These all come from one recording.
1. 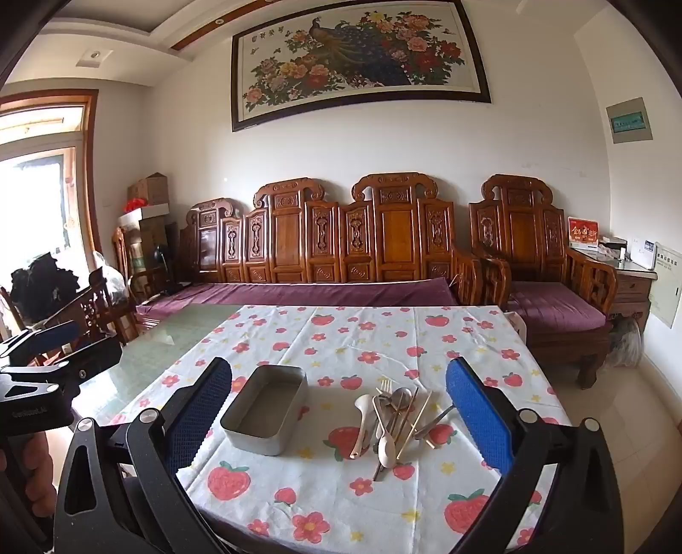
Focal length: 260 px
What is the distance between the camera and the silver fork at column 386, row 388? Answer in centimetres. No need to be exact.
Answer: 54
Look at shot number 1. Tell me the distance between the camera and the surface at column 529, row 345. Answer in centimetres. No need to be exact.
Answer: 88
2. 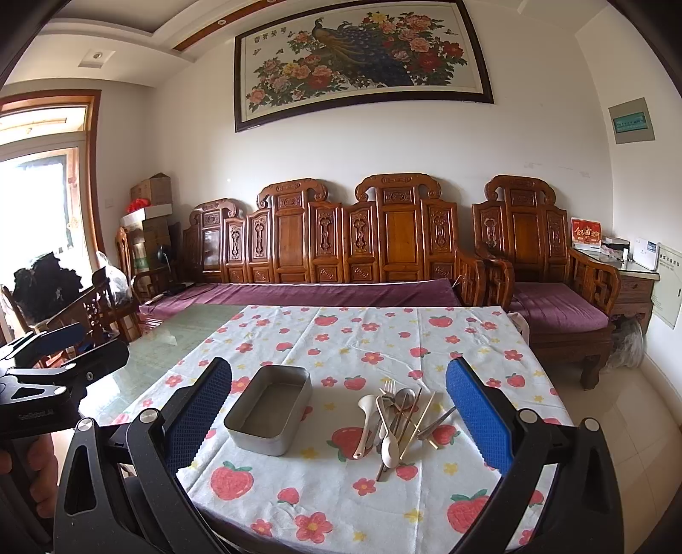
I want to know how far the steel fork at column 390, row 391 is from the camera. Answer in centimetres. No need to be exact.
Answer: 53
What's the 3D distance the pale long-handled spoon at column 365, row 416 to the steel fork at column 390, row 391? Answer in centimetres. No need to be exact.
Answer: 9
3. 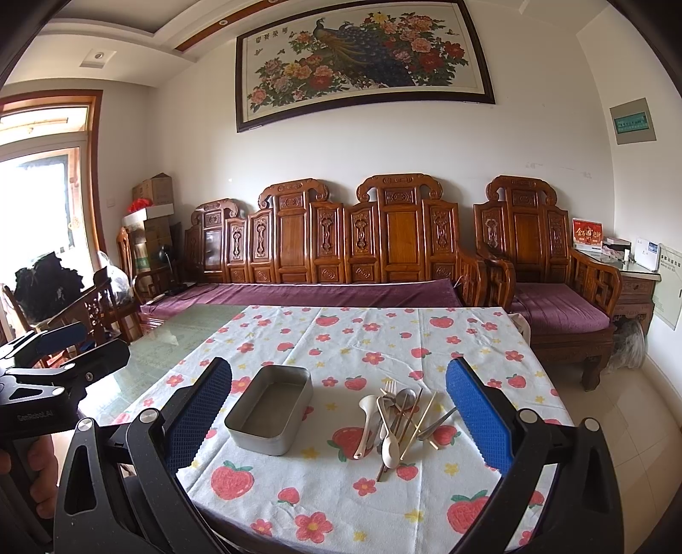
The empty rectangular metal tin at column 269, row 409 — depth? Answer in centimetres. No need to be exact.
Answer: 50
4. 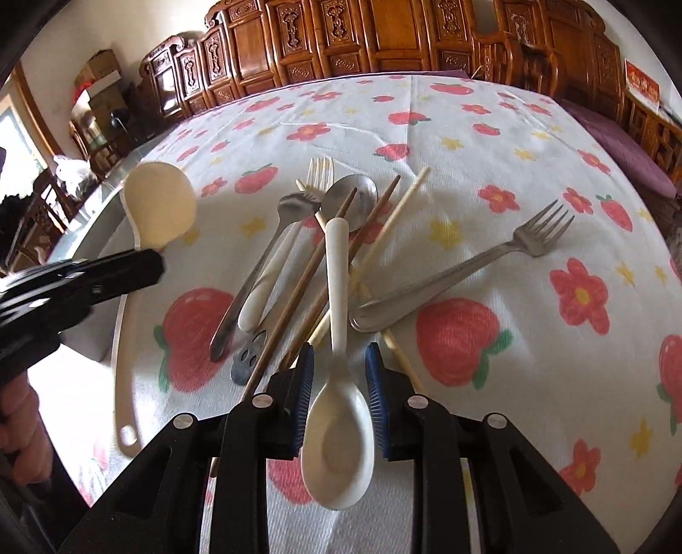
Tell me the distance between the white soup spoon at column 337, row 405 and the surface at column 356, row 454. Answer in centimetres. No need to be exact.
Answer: 3
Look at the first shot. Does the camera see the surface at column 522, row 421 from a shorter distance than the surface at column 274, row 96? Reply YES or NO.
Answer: YES.
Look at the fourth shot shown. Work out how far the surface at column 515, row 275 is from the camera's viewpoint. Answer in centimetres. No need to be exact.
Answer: 14
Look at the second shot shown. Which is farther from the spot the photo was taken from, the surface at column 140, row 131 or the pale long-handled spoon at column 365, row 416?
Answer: surface at column 140, row 131
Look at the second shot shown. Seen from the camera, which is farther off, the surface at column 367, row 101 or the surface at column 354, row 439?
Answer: surface at column 367, row 101
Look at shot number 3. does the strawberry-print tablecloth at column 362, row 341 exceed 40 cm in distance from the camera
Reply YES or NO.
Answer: YES.
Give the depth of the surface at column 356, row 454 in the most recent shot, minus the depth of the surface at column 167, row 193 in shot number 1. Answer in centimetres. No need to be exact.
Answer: -180
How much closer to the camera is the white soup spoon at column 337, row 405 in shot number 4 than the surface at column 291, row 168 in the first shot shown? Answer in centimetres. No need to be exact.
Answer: 150
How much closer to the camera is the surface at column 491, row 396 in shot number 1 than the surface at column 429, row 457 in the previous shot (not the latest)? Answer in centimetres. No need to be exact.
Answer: 28
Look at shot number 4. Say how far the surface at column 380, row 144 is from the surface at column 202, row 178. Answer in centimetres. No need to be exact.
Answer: 23
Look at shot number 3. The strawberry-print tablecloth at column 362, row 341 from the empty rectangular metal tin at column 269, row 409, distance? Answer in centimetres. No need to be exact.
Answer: 34
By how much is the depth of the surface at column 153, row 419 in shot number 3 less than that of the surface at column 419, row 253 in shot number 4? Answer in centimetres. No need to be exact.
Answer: 10
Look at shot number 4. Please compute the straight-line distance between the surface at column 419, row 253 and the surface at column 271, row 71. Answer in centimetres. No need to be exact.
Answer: 136
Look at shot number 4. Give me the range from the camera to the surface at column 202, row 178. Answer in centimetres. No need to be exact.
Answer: 29
